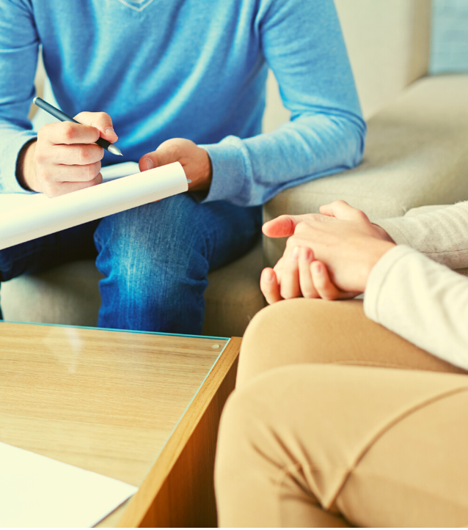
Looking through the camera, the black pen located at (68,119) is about 0.951 m away.
